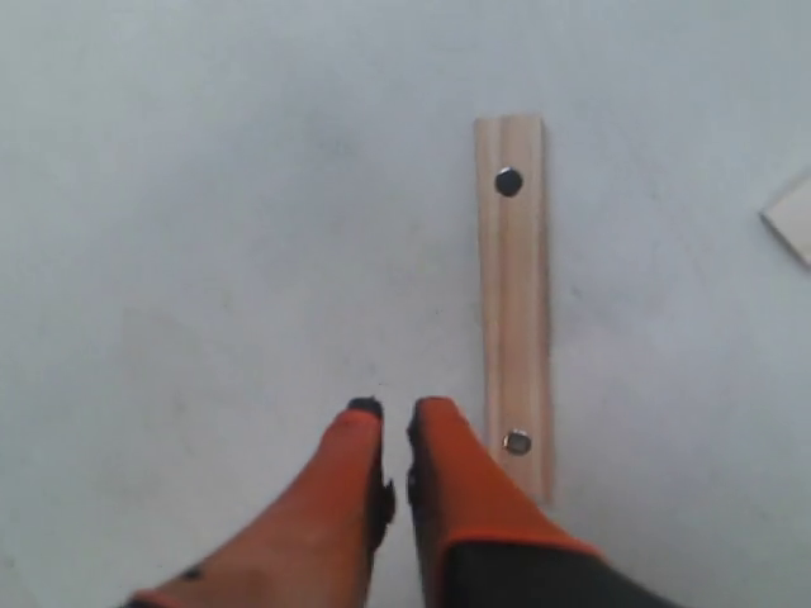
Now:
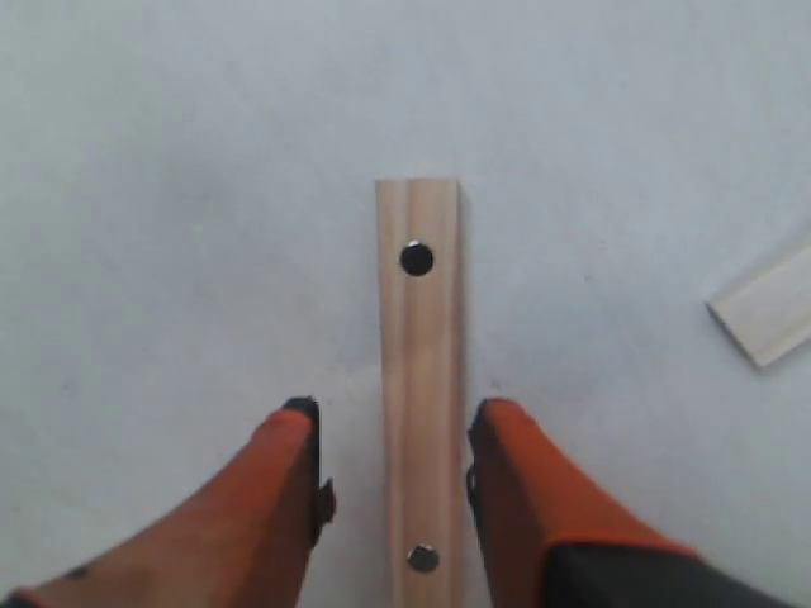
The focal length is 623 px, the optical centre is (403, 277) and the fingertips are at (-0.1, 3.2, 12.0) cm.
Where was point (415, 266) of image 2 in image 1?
[507, 189]
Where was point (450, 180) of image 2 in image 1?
[535, 116]
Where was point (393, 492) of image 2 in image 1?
[491, 386]
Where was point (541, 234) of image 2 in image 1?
[612, 159]
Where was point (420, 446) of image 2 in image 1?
[513, 346]
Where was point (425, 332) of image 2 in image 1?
[515, 243]
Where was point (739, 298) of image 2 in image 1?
[783, 205]
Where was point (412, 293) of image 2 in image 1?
[505, 211]
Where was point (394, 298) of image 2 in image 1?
[490, 216]
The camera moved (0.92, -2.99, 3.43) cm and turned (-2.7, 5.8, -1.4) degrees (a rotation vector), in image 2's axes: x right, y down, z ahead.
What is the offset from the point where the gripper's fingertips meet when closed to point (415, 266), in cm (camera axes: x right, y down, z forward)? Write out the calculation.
In image 1: (507, 189)
Lens distortion: small
Without the rotation = (507, 189) rotated by (2.7, -5.8, 1.4) degrees = (446, 162)
Parallax in y = 162 - 266 = -104 px
Pixels from centre = 162 - 277 = -115 px
Depth = (focal length · move down - pixels from centre · move ahead) / parallax = (623 · (-2.99) - (-115) · 3.43) / (-104) = (-1862.77 - (-394.45)) / (-104) = -1468.32 / (-104) = 14.1 cm
Right of the camera = (x - centre x) · depth / focal length = (415 - 403) · 14.1 / 623 = 0.3 cm
Down from the camera = (y - centre y) · depth / focal length = (266 - 277) · 14.1 / 623 = -0.2 cm
Offset = (right, down, depth) - fingertips = (0.3, -0.2, 14.1) - (-0.1, 3.2, 12.0) = (0.4, -3.4, 2.1) cm
Would closing now pinch that exact spot? no
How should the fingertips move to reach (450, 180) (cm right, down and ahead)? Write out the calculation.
In image 1: (535, 116)
Lens distortion: small
Without the rotation = (535, 116) rotated by (2.7, -5.8, 1.4) degrees = (476, 90)
Parallax in y = 90 - 180 = -90 px
Pixels from centre = 90 - 277 = -187 px
Depth = (focal length · move down - pixels from centre · move ahead) / parallax = (623 · (-2.99) - (-187) · 3.43) / (-90) = (-1862.77 - (-641.41)) / (-90) = -1221.36 / (-90) = 13.6 cm
Right of the camera = (x - centre x) · depth / focal length = (450 - 403) · 13.6 / 623 = 1.0 cm
Down from the camera = (y - centre y) · depth / focal length = (180 - 277) · 13.6 / 623 = -2.1 cm
Offset = (right, down, depth) - fingertips = (1.0, -2.1, 13.6) - (-0.1, 3.2, 12.0) = (1.1, -5.3, 1.6) cm
Would closing now pinch that exact spot? no
